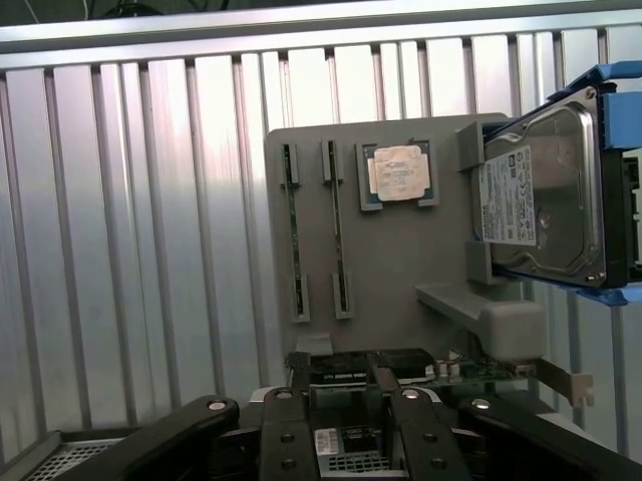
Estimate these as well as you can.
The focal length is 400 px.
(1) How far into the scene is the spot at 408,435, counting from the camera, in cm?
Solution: 9cm
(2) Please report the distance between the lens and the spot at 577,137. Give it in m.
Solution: 0.20m
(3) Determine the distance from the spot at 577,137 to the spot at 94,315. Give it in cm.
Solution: 37cm
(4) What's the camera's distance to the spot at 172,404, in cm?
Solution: 34cm
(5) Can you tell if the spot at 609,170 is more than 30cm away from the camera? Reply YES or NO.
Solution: NO
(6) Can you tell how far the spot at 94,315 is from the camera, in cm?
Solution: 34cm
